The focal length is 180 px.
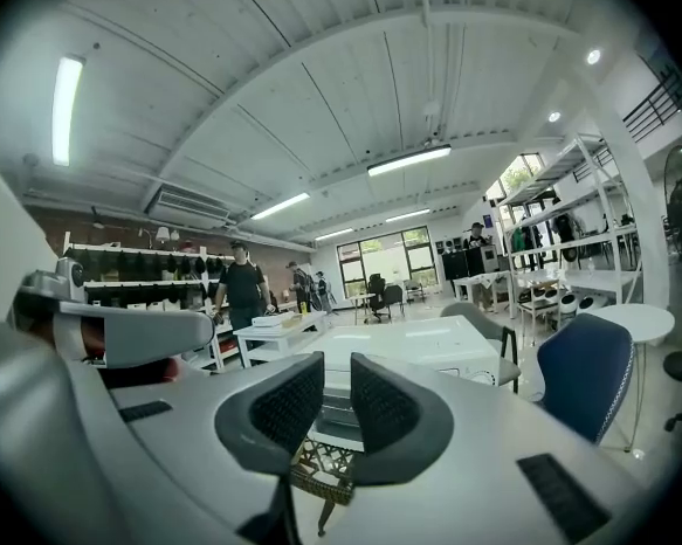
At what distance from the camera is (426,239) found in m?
4.660

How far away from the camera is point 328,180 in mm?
2722

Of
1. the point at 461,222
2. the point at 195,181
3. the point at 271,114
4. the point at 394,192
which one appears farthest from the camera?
the point at 461,222

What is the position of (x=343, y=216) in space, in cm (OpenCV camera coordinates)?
(6.9, -149.8, 460.1)

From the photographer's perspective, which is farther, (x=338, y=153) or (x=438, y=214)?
(x=438, y=214)

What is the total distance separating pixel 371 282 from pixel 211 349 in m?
3.499

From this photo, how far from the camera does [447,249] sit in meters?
4.575

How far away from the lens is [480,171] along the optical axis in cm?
299.9

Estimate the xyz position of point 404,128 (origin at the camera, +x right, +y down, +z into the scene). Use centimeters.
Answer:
(86.7, -192.2, 187.9)

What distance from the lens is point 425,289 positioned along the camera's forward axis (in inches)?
184.74

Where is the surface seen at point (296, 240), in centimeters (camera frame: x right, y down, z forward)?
(-129.2, -93.5, 496.3)

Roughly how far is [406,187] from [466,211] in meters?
2.425

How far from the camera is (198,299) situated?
2165 mm

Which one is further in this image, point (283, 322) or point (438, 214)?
point (438, 214)

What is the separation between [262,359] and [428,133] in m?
3.407

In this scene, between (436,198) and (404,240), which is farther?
(404,240)

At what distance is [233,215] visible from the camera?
3.232 meters

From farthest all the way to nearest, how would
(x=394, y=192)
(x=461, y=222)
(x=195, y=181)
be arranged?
(x=461, y=222)
(x=394, y=192)
(x=195, y=181)

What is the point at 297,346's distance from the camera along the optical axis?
145.3 cm

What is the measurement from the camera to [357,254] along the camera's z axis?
16.273 feet

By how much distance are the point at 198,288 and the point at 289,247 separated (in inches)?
114.18

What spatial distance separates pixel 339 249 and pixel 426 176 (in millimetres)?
2932

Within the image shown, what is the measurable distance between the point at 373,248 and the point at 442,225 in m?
2.165
